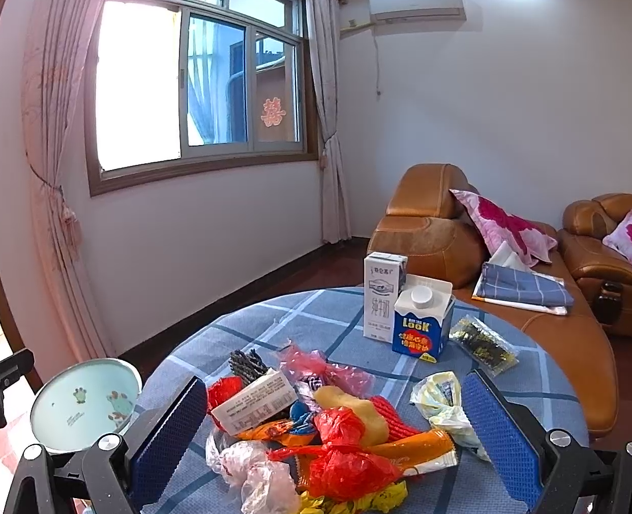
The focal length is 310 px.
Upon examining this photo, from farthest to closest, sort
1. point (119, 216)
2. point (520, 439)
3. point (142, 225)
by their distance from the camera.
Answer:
point (142, 225), point (119, 216), point (520, 439)

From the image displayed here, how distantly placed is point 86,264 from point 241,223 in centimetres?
101.3

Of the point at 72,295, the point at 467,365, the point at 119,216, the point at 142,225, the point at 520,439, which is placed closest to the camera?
the point at 520,439

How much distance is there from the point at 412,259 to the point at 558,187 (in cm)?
177.6

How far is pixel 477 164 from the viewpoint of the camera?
7.225 feet

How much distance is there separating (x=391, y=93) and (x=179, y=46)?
1761 millimetres

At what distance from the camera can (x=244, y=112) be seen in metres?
1.905

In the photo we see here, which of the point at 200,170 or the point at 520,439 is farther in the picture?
the point at 200,170

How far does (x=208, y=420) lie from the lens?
1.031 feet

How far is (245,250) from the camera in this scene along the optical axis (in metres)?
1.991

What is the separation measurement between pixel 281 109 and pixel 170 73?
1.059m

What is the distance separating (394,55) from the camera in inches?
88.85

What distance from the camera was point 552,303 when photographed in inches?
34.25

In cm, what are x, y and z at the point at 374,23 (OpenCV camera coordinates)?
(48.6, -212.9, 222.1)

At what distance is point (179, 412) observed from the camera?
0.083m

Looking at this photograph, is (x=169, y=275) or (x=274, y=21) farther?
(x=274, y=21)

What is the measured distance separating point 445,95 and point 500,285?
1865 millimetres

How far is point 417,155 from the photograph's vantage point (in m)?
2.433

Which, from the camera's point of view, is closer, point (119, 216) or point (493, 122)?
point (119, 216)

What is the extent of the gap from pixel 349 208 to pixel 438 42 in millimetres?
1738

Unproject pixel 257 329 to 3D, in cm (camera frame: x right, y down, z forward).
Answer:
(-9.8, 11.8, 50.7)

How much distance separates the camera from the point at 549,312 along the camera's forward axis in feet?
2.820

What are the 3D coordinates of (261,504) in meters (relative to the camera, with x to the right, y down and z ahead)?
(-0.041, 0.171, 0.167)
